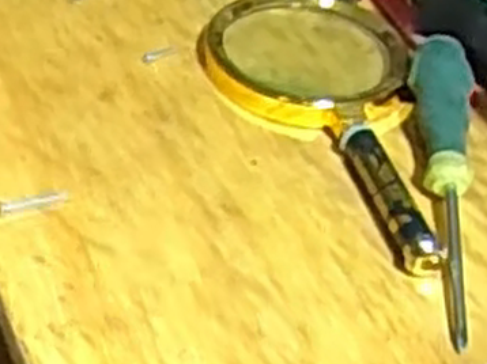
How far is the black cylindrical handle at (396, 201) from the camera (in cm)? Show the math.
Edges: (350, 126), (431, 275)
True span across the view ≈ 6.5 cm
Span in the image = √((431 - 350)² + (275 - 126)²) = 170 px
Focal length ≈ 1070 px
Distance from the camera = focal length · true span / span in the image = 1070 · 6.5 / 170 = 40.9 cm
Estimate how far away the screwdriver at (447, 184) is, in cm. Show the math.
Edges: (453, 36), (453, 349)
True span across the view ≈ 12.0 cm
Span in the image = 349 - 36 = 313 px
Distance from the camera = focal length · true span / span in the image = 1070 · 12.0 / 313 = 41.0 cm
